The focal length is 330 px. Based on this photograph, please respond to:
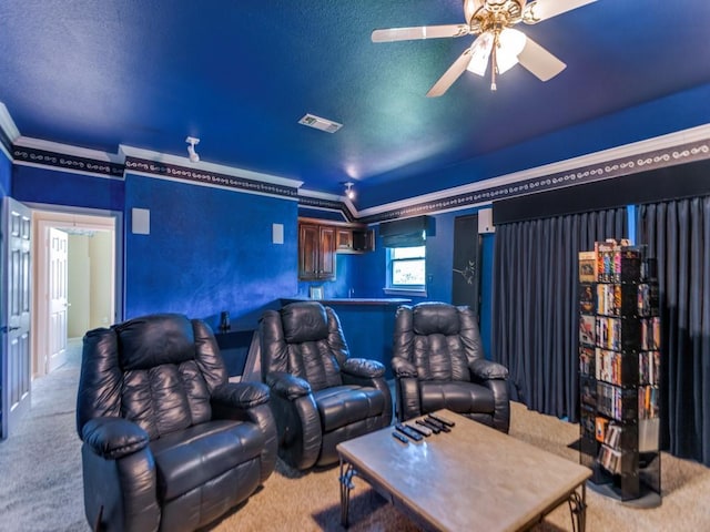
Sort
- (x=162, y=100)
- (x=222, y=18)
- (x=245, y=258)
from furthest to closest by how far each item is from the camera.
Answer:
(x=245, y=258) → (x=162, y=100) → (x=222, y=18)

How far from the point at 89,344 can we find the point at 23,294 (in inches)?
81.4

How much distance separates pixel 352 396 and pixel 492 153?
3176 mm

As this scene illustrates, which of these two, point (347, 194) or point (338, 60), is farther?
point (347, 194)

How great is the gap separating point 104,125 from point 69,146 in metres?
0.92

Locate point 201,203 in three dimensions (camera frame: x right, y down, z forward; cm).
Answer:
(-196, -80, 425)

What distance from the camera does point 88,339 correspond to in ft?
6.99

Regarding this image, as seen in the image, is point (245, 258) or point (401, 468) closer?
point (401, 468)

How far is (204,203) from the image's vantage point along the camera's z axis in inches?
168

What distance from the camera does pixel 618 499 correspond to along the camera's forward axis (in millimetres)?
2104

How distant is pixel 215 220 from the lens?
4359mm

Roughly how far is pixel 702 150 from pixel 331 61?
9.63 ft

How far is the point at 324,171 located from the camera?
184 inches

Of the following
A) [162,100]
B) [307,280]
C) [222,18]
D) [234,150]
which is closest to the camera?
[222,18]

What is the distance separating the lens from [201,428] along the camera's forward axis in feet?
6.93

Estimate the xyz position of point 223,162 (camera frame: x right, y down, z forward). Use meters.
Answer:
(-1.68, -1.32, 4.25)

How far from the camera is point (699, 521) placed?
192cm

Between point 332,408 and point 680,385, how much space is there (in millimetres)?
2776

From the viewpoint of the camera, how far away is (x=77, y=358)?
5.76 metres

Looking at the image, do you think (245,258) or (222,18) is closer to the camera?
(222,18)

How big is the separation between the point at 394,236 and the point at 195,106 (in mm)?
3367

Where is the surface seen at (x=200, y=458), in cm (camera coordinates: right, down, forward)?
(-82, 102, 177)

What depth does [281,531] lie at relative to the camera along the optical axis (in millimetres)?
1843
